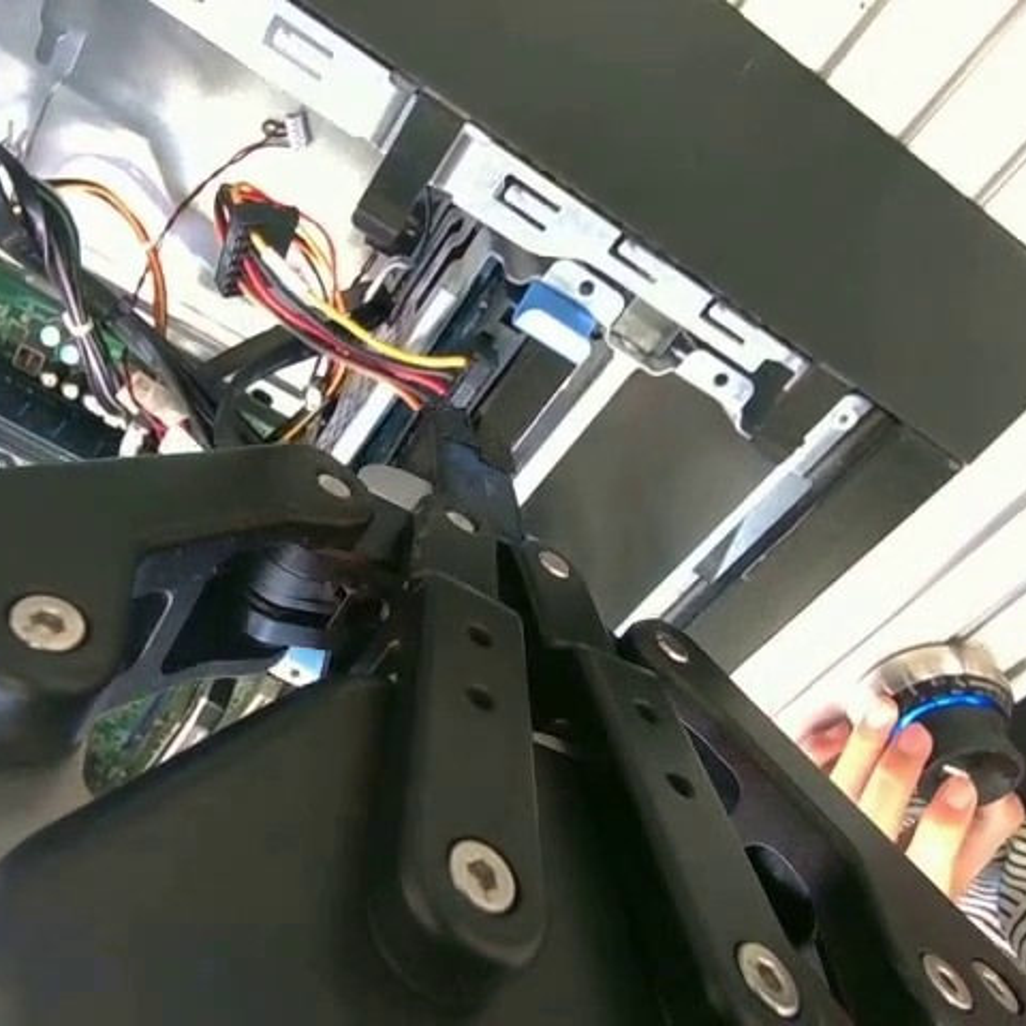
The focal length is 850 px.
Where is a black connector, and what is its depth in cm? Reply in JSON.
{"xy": [270, 223], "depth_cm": 18.9}
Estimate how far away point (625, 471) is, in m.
0.291
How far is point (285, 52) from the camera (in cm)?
14.1
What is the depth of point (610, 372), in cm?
18.3
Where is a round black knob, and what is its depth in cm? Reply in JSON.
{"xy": [950, 689], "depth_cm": 39.8}
